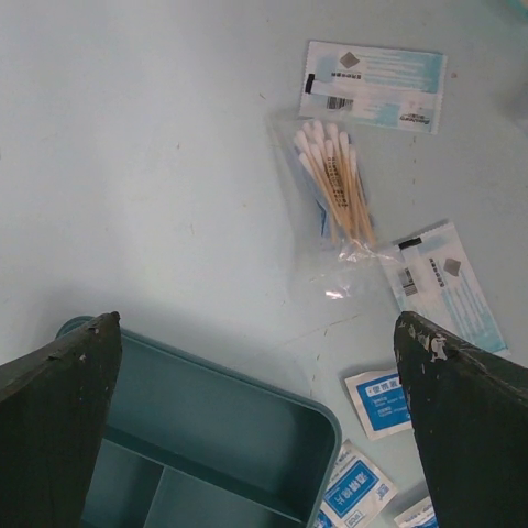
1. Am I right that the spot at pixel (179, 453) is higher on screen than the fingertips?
no
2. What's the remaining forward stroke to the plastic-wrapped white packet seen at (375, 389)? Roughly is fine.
0.07 m
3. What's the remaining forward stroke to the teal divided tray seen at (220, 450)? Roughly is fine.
0.04 m
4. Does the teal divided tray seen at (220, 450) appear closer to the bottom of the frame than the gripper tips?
yes
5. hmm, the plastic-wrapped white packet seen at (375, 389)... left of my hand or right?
right
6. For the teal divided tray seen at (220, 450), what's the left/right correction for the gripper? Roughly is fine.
left 0.03 m
